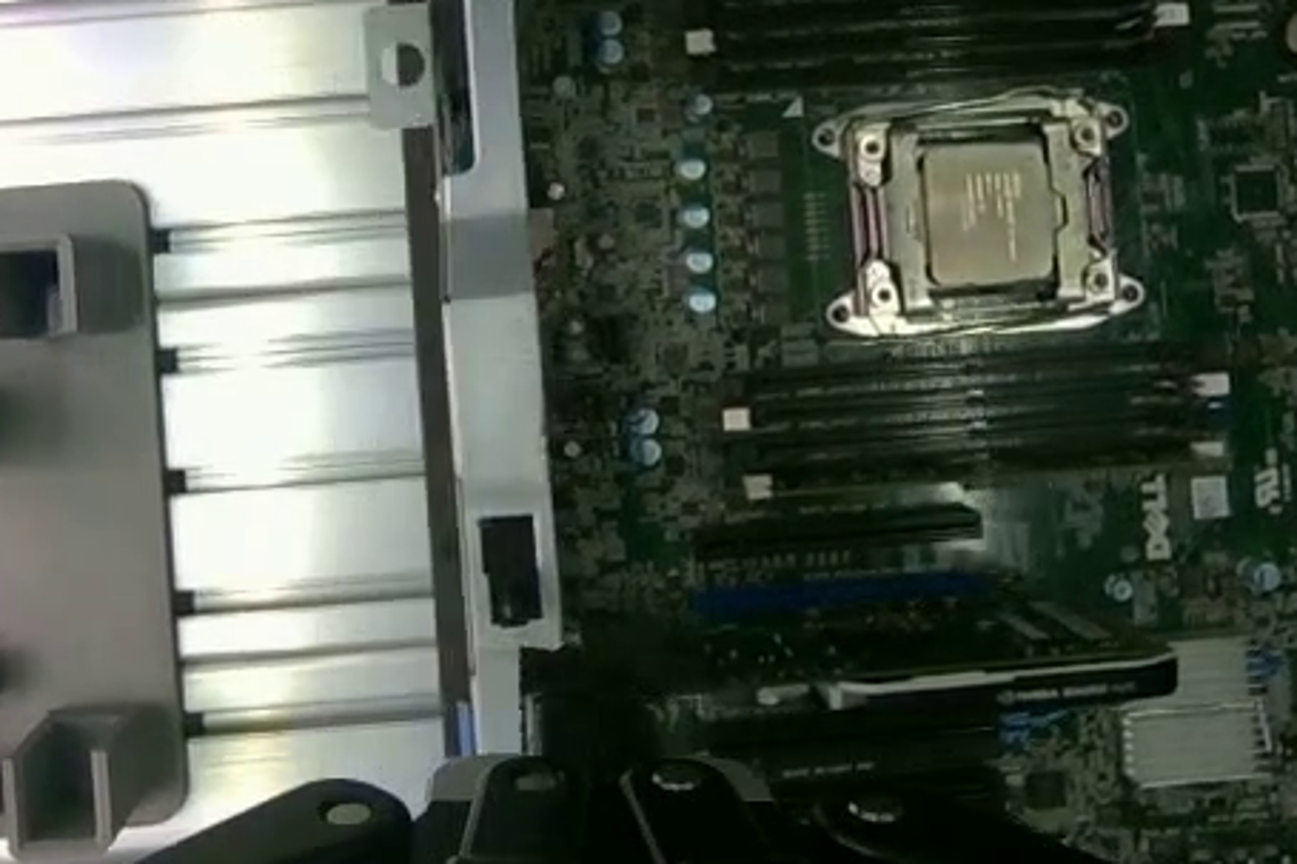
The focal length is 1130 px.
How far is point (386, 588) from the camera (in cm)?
36.9
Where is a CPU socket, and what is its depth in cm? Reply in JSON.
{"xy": [979, 198], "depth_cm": 35.3}
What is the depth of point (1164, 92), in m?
0.362
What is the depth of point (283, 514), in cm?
36.9
